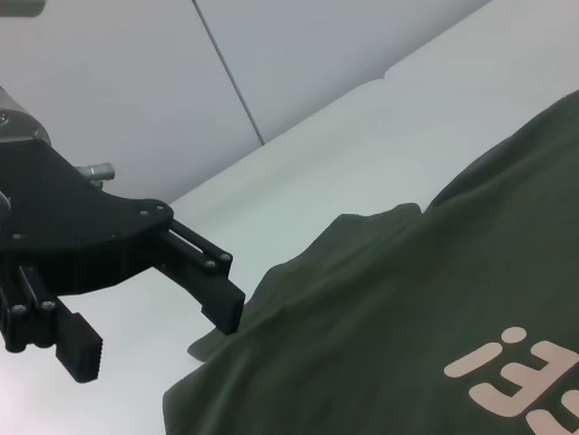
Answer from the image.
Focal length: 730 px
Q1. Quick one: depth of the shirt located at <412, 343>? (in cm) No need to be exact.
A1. About 45 cm

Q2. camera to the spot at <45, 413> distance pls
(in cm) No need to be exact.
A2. About 58 cm

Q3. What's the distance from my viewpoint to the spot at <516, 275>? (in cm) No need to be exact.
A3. About 47 cm

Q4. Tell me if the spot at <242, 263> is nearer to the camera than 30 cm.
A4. No

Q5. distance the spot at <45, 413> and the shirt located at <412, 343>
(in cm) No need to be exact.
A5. About 31 cm

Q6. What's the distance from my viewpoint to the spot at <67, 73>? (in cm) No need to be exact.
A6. About 79 cm

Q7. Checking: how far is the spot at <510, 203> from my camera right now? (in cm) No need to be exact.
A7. About 54 cm

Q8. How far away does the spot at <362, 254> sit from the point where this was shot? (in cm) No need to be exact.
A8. About 55 cm

